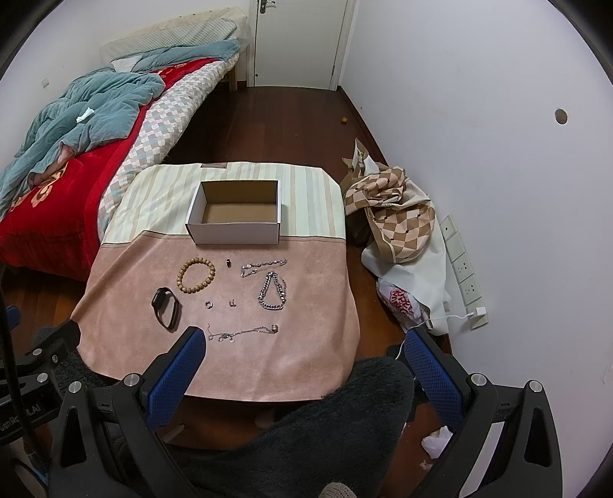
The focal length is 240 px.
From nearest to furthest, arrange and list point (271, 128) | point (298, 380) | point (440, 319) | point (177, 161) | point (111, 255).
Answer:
point (298, 380), point (111, 255), point (440, 319), point (177, 161), point (271, 128)

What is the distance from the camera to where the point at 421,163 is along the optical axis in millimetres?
980

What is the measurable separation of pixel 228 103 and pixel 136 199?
170.7 centimetres

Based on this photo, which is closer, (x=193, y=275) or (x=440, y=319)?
(x=193, y=275)

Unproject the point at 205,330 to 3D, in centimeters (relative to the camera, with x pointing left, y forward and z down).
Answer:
(17.7, 37.2, 14.1)

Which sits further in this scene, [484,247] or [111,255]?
[484,247]

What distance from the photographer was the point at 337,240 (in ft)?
1.676

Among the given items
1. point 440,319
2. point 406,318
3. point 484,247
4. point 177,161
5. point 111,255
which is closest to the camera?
point 111,255

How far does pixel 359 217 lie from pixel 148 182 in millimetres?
764

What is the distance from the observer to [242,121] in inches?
61.17

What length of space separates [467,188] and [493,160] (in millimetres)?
164

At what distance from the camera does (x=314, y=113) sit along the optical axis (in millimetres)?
1743

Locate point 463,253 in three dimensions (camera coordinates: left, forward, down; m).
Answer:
(-0.579, 0.734, 0.010)

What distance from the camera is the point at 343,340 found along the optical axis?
408mm

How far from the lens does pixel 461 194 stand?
29.20 inches

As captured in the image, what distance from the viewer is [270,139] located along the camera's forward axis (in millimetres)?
1445

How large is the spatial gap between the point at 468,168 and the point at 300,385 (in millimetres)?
869

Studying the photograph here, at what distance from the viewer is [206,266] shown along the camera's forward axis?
0.438 m

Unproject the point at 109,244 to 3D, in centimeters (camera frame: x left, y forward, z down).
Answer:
(47.1, 42.4, -1.8)

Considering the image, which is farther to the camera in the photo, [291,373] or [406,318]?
[406,318]

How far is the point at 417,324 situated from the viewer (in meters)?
0.765

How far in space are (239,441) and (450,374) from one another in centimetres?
81.9

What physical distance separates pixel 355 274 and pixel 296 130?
3.770 feet
